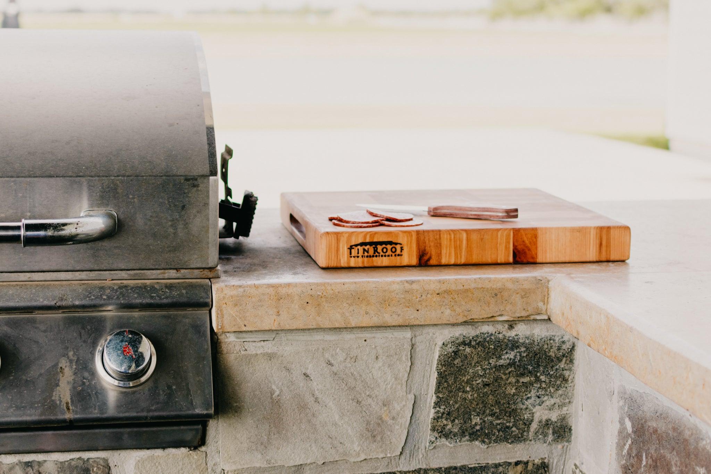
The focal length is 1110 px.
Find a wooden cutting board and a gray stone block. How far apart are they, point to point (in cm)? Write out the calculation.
Wooden cutting board: at (454, 234), depth ~ 136.7 cm
Gray stone block: at (503, 389), depth ~ 139.0 cm
Offset across the image ~ 20.3 cm
Depth offset = 139.0 - 136.7 = 2.3 cm
Straight-line distance = sqrt(offset across the image**2 + depth offset**2) = sqrt(20.3**2 + 2.3**2) = 20.4 cm
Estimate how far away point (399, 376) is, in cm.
137.5
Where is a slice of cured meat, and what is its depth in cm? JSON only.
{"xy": [356, 224], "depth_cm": 136.7}
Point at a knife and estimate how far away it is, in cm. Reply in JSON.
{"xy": [452, 209], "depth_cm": 143.8}
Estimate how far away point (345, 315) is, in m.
1.315
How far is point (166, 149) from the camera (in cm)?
129.1
